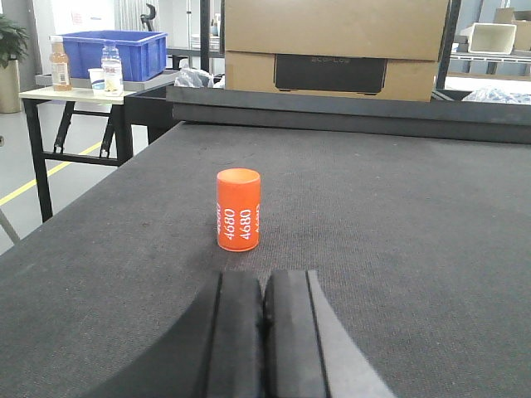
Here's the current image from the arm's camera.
What is the camera-relative position of the plain orange cylinder, in centimeters, with the axes x right, y down, z forward?
[-1.7, 0.4, 40.8]
